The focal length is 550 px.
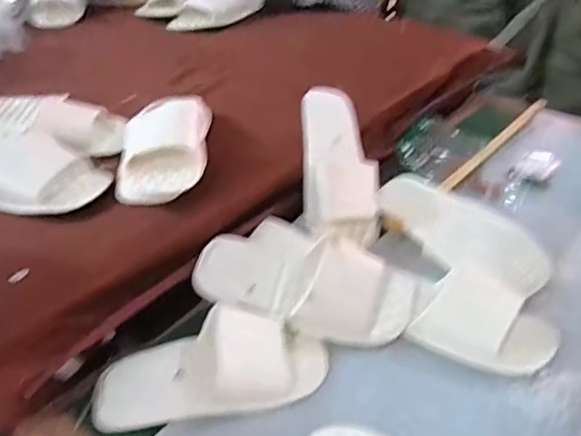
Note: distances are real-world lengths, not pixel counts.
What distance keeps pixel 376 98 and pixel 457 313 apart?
18.03 inches

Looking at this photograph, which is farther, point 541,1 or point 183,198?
point 541,1

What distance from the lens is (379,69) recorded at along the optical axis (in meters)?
1.008

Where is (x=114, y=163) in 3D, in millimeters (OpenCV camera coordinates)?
(-217, -68, 682)

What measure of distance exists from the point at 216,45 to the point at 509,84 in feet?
4.924

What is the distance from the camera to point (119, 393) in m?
0.535

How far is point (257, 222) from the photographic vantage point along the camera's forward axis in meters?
0.680

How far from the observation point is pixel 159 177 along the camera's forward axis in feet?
2.045

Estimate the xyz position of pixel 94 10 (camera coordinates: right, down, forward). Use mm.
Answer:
(-431, -455, 1214)

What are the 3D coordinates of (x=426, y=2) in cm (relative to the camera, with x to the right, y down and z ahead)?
(65.0, -102.7, 263.9)

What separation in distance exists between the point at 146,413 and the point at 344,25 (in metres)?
0.912

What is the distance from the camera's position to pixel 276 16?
120.2cm

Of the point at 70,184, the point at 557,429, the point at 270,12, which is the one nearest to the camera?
the point at 557,429

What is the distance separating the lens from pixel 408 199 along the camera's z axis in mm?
732

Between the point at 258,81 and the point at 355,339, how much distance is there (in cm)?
50.9

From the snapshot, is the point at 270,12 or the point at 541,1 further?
the point at 541,1

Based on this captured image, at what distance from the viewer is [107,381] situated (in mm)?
544

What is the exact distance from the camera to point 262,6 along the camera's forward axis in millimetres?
1188

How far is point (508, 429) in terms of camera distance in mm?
500

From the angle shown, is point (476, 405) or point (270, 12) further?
point (270, 12)

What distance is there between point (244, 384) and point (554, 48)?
6.534 ft

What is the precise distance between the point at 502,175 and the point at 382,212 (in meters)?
0.241

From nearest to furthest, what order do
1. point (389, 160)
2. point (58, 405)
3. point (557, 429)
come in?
point (557, 429), point (58, 405), point (389, 160)
